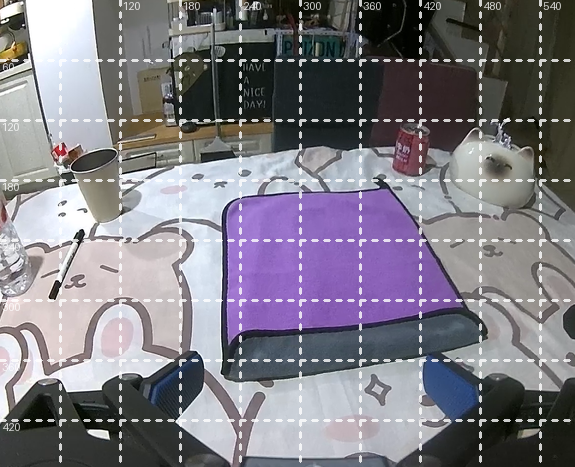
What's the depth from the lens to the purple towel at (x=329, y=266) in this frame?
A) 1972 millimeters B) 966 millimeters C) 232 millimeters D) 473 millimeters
D

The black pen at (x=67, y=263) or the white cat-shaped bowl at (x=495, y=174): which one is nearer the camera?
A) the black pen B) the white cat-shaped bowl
A

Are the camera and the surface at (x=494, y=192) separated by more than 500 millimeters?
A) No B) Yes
B

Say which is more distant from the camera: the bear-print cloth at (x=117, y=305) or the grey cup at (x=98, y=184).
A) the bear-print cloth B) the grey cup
B

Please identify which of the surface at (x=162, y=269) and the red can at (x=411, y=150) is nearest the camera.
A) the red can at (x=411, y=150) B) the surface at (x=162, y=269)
B

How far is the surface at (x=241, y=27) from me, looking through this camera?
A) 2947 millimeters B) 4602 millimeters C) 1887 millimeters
C

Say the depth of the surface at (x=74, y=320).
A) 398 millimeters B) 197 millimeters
A

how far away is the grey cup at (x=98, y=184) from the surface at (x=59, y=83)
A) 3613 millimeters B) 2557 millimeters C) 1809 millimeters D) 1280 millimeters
C

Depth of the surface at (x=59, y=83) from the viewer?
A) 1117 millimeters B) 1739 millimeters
B

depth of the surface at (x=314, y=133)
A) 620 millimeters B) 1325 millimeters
B

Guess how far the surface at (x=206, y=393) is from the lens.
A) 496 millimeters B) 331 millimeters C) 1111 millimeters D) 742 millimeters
B

